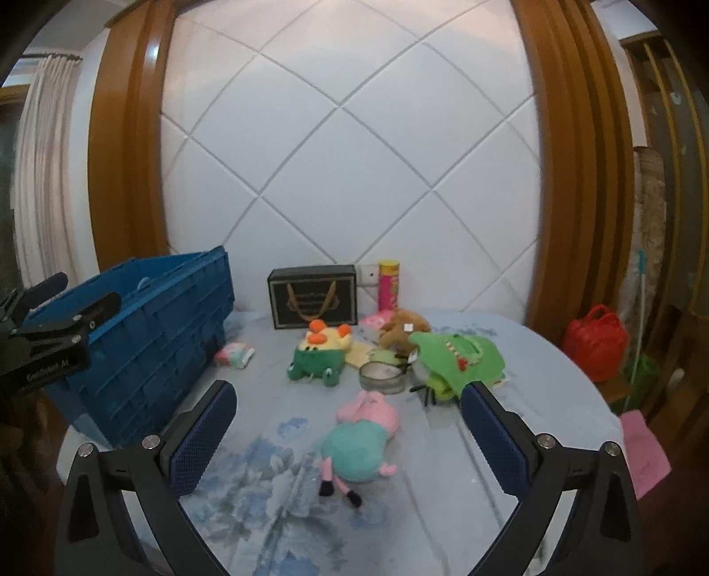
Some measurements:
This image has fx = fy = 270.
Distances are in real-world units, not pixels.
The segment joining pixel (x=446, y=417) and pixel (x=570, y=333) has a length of 66 cm.
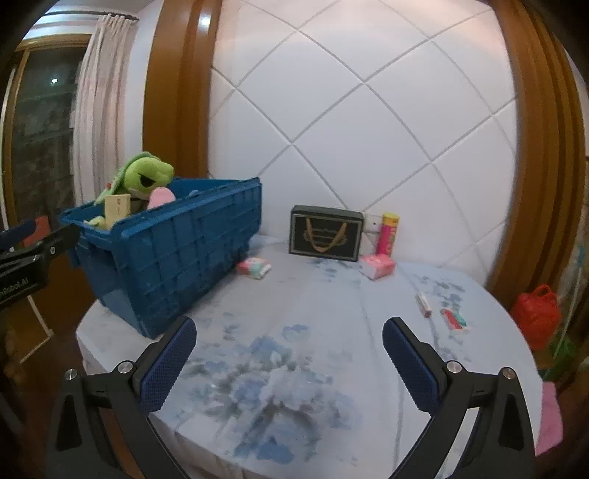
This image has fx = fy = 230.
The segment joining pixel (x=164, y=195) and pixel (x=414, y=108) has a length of 93 cm.
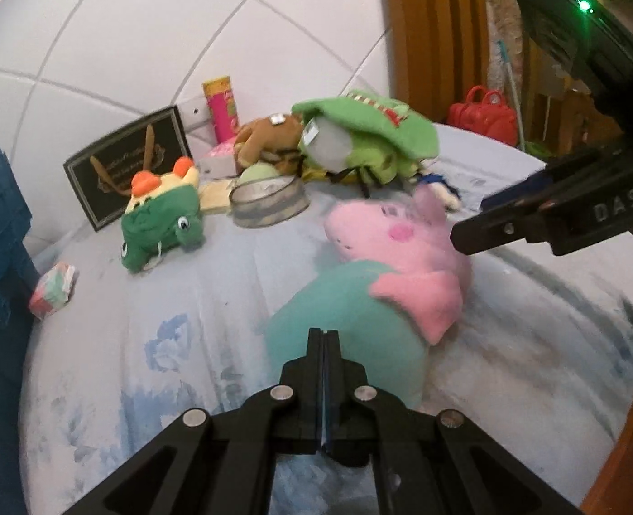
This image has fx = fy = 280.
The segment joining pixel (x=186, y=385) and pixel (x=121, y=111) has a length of 68 cm.
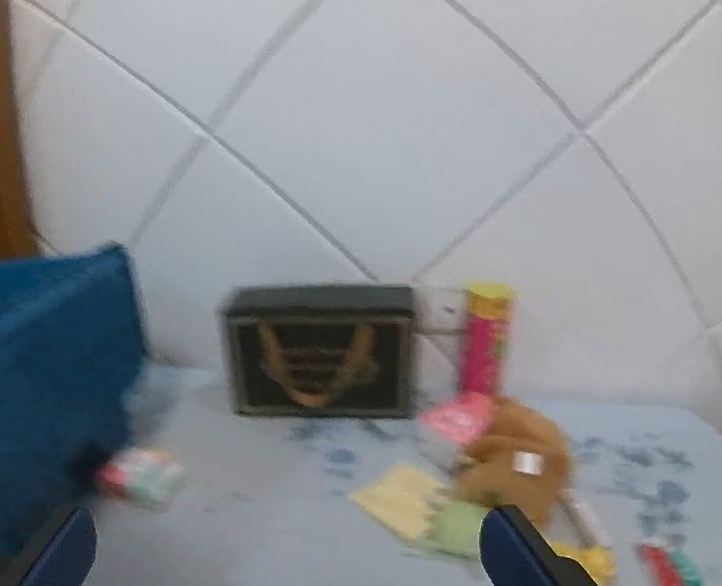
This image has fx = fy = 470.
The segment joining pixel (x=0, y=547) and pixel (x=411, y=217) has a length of 71 cm.
